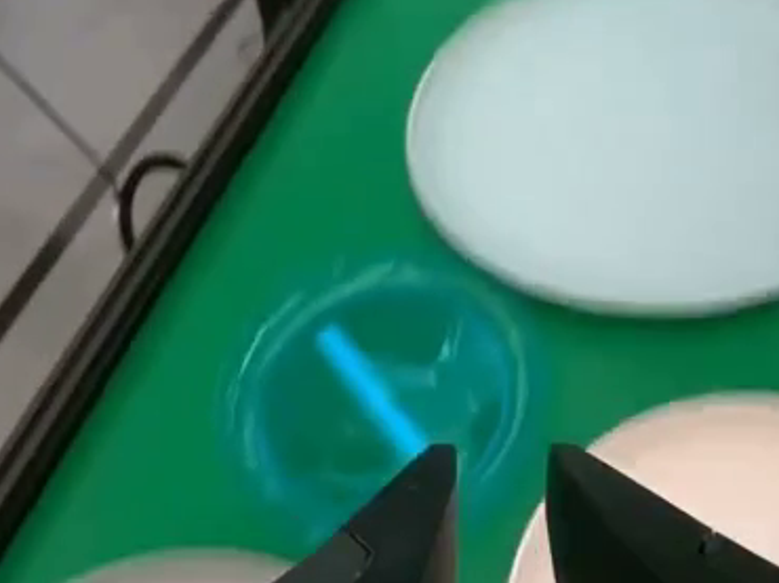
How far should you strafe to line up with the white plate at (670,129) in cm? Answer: right by 11.6 cm
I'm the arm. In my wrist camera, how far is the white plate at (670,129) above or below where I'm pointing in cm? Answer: up by 5.1 cm
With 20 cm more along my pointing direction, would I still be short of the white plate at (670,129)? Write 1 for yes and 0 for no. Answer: 1
